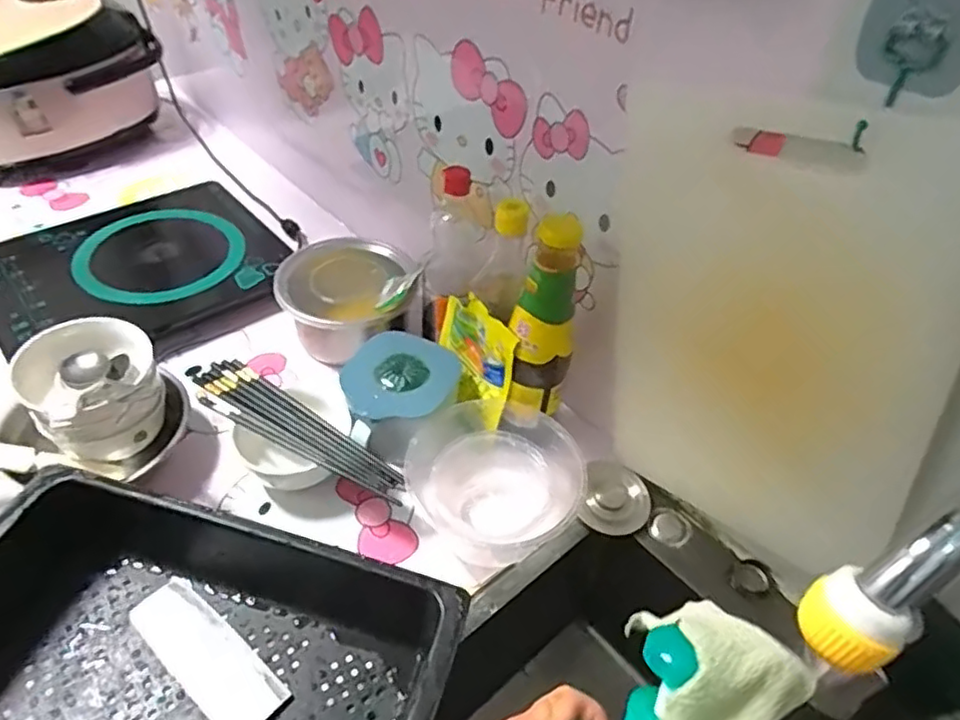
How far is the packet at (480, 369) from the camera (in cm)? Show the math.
Opposite edges: (450, 297), (493, 427)
Physical span ≈ 14.3 cm
Span in pixels = √((493 - 450)² + (427 - 297)²) = 137 px
Focal length ≈ 660 px
Depth = focal length · physical span / span in pixels = 660 · 14.3 / 137 = 68.9 cm
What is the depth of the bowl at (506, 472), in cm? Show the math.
Opposite edges: (405, 483), (586, 483)
Physical span ≈ 17.7 cm
Span in pixels = 586 - 405 = 181 px
Depth = focal length · physical span / span in pixels = 660 · 17.7 / 181 = 64.5 cm
